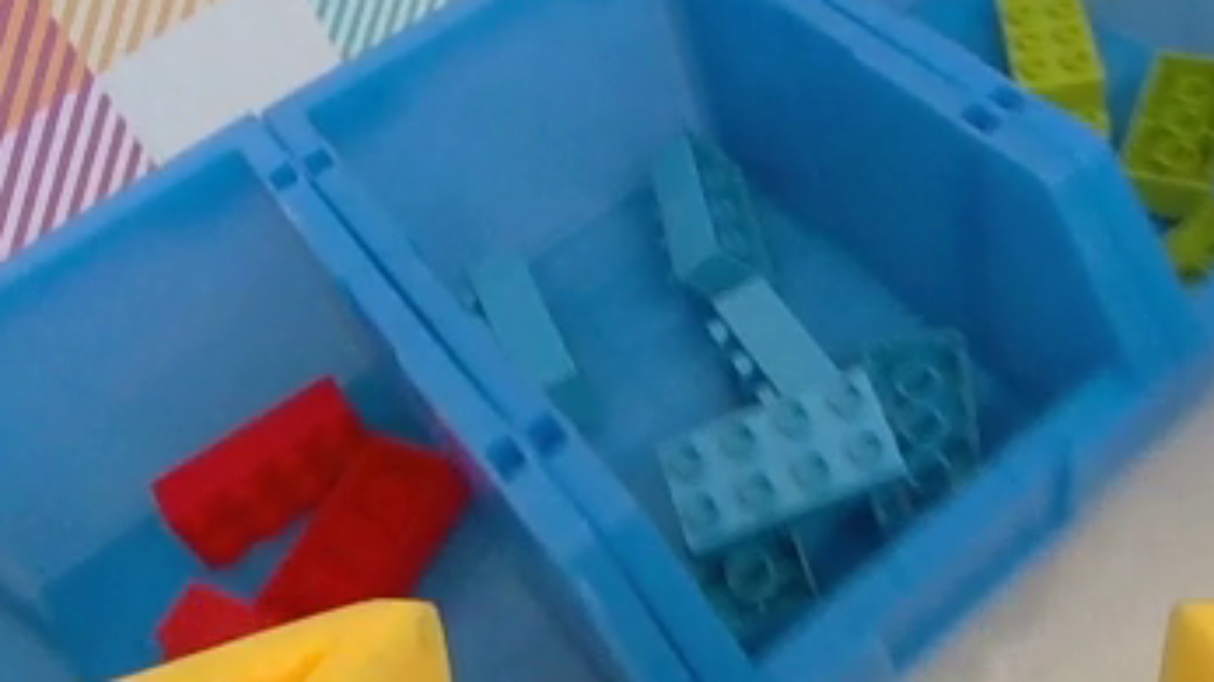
If the arm on the image's left takes whichever of the two is further left, which does it take, the blue brick at (778,463) or the lime green brick at (1187,99)?
the blue brick

If the arm must stay on the far side of the blue brick at (778,463) from the lime green brick at (1187,99), which side of the blue brick at (778,463) should it be on, left or right?
left

